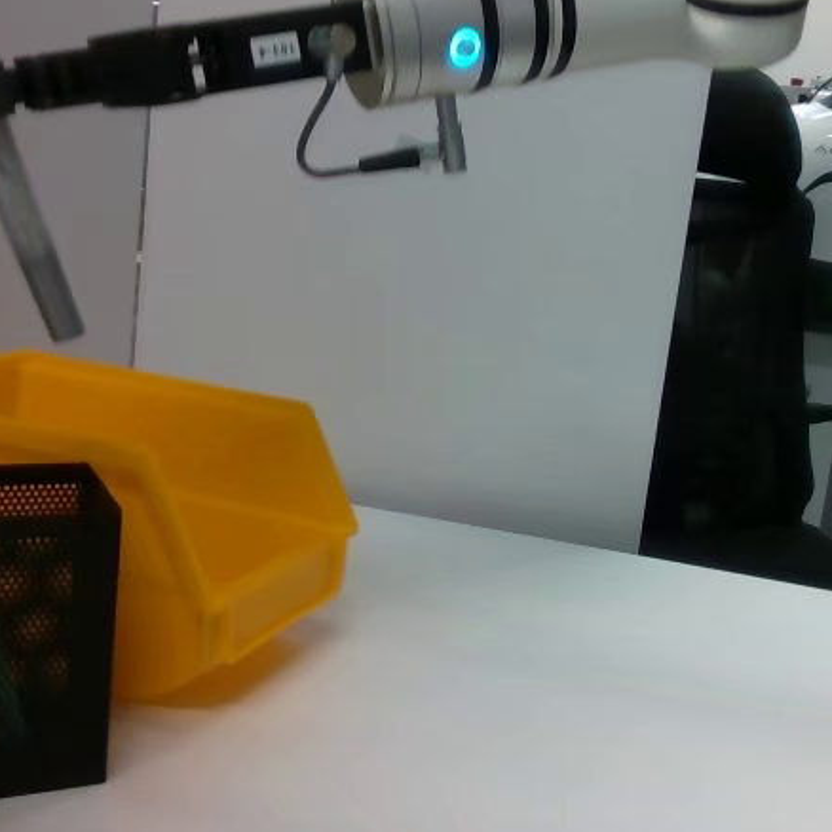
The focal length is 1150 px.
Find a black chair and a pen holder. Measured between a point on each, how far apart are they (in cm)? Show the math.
Black chair: at (745, 390), depth ≈ 198.8 cm
Pen holder: at (4, 637), depth ≈ 42.0 cm
Difference in the image plane ≈ 62.5 cm
Depth difference = 198.8 - 42.0 = 156.8 cm
Straight-line distance = √(difference in the image plane² + depth difference²) = √(62.5² + 156.8²) = 168.8 cm
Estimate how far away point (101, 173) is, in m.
0.809
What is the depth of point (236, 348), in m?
0.878
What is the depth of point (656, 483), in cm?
201.3
